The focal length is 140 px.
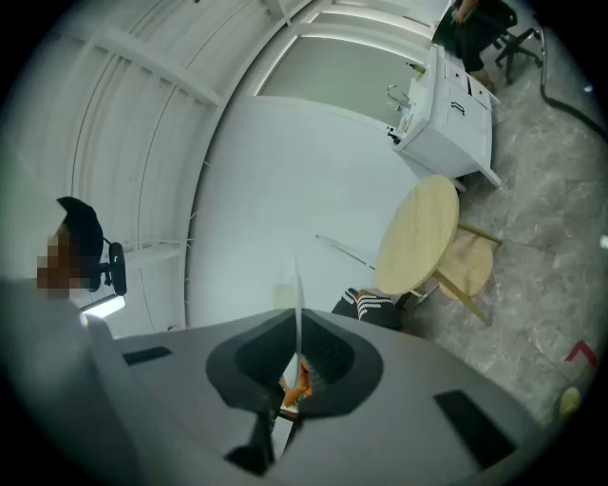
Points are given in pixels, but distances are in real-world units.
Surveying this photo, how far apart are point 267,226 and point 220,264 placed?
79.0cm

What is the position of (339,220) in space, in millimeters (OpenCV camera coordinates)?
(294, -180, 1163)

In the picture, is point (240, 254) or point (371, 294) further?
point (240, 254)

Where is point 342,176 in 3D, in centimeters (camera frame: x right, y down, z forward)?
(31.0, -53.7, 108.0)

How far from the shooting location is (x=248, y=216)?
134.8 centimetres

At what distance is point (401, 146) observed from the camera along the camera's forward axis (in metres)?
0.824

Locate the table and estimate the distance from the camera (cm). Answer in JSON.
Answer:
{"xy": [418, 237], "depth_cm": 44.5}

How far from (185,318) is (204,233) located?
76.78 inches

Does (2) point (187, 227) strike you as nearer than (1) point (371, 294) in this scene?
No

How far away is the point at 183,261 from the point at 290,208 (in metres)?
1.609

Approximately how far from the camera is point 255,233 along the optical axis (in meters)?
1.364

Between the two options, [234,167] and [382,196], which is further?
[234,167]

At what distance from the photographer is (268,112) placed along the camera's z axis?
1092mm

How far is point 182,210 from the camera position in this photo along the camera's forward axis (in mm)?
1336

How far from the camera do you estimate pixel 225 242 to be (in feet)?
4.831

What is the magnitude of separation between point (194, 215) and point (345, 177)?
1.773 metres

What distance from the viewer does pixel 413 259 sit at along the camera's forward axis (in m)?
0.427

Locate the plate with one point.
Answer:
[296,293]

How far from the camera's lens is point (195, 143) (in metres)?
1.124
